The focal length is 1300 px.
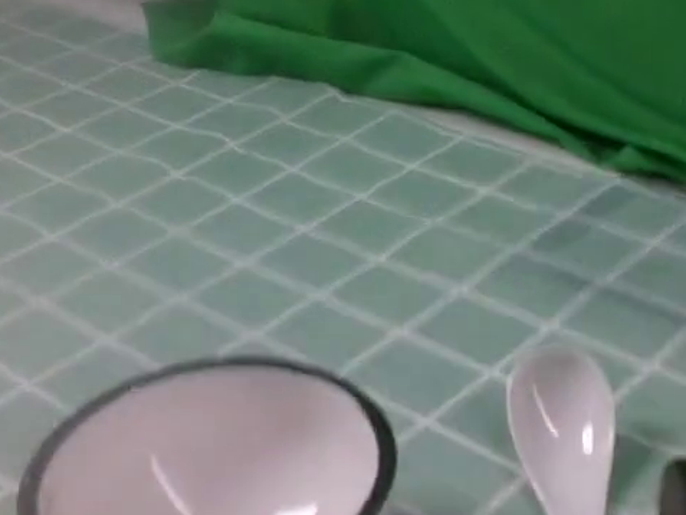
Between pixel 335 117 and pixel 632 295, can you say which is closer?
pixel 632 295

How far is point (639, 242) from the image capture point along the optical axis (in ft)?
1.913

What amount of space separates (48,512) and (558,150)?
0.355m

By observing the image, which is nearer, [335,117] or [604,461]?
[604,461]

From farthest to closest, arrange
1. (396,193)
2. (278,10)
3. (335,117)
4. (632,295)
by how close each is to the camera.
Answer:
(278,10), (335,117), (396,193), (632,295)

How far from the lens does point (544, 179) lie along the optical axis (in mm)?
642

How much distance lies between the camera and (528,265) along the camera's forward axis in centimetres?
57.7

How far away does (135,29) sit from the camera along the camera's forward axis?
0.867 m

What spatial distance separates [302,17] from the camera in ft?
2.571

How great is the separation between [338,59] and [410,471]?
0.343 metres

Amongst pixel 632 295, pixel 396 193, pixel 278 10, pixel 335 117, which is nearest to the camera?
pixel 632 295

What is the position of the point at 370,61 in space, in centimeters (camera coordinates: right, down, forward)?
(1.6, -11.3, 74.4)

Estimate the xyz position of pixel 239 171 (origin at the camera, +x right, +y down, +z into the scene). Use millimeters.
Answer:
(-54, -45, 682)

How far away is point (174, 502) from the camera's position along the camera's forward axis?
1.421ft

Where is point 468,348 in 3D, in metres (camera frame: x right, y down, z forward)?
(0.051, 0.037, 0.530)

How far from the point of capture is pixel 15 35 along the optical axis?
877 mm

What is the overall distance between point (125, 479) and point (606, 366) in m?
0.192

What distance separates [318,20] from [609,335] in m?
0.329

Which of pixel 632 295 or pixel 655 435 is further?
pixel 632 295

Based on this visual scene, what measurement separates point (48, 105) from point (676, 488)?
711mm

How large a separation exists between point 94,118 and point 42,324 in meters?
0.208

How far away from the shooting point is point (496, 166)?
2.163 feet

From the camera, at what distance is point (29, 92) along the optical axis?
793mm
